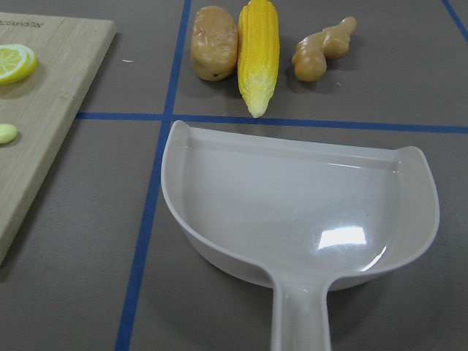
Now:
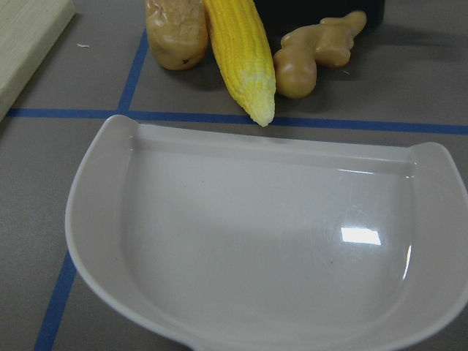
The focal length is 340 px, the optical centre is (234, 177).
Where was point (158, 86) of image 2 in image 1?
[196, 97]
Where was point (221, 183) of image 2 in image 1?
[254, 174]
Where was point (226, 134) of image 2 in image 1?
[254, 136]
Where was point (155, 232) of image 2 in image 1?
[207, 209]
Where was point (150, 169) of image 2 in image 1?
[197, 162]
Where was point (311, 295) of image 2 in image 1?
[326, 254]
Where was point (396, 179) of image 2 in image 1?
[385, 173]
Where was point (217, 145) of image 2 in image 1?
[249, 144]
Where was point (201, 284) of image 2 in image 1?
[245, 246]
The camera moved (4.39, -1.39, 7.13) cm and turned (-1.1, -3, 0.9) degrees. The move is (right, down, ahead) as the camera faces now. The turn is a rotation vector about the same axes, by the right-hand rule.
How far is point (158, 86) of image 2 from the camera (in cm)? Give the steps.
In image 1: (196, 97)
Lens distortion: small
Corrected for the turn = (196, 97) rotated by (1.1, 3, -0.9) degrees = (212, 91)
Disparity in x = 212 − 158 = 54 px
Pixels from centre = 212 − 234 = -22 px
Depth = (focal length × move right − pixels from centre × move ahead) ÷ disparity = (340 × 4.39 − (-22) × 7.13) ÷ 54 = (1492.6 − (-156.86)) ÷ 54 = 1649.46 ÷ 54 = 30.5 cm
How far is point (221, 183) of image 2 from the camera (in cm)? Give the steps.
In image 1: (254, 174)
Lens distortion: small
Corrected for the turn = (254, 174) rotated by (1.1, 3, -0.9) degrees = (272, 167)
Disparity in x = 272 − 221 = 51 px
Pixels from centre = 272 − 234 = 38 px
Depth = (focal length × move right − pixels from centre × move ahead) ÷ disparity = (340 × 4.39 − 38 × 7.13) ÷ 51 = (1492.6 − 270.94) ÷ 51 = 1221.66 ÷ 51 = 24.0 cm
